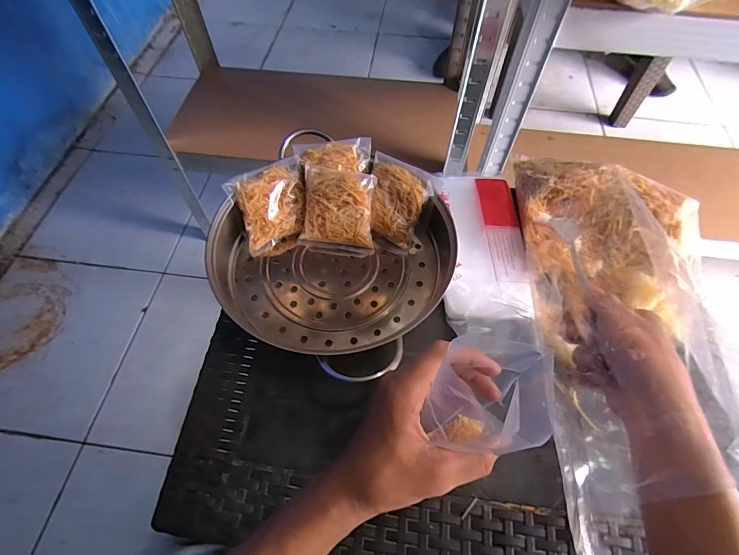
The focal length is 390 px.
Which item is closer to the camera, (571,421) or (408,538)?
(408,538)

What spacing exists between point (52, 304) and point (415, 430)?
3.376 ft

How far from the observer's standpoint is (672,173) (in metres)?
0.914

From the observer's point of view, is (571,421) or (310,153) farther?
(310,153)

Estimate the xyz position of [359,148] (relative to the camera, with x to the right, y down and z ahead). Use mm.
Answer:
(-12, -159, 476)

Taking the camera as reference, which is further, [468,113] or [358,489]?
[468,113]

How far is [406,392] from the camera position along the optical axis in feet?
0.844

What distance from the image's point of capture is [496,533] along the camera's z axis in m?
0.333

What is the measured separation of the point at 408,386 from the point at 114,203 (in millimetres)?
1192

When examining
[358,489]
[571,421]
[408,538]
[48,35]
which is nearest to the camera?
[358,489]

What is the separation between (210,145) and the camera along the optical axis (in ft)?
2.518

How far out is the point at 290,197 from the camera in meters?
0.467

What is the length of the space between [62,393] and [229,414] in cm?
75.7

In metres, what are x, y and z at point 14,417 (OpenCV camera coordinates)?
(-0.759, 0.298, 0.826)

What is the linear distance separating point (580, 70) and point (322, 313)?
158.4cm

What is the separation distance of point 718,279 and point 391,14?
1.517m

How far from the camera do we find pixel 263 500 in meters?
0.342

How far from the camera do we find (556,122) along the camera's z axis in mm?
1360

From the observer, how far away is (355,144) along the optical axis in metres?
0.476

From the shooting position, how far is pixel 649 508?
260 millimetres

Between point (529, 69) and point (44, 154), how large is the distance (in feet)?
4.124

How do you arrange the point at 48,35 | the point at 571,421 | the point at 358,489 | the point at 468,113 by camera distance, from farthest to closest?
the point at 48,35 > the point at 468,113 > the point at 571,421 > the point at 358,489

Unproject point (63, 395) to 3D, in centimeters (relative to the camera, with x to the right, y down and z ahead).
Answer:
(-69.4, 26.7, 87.7)
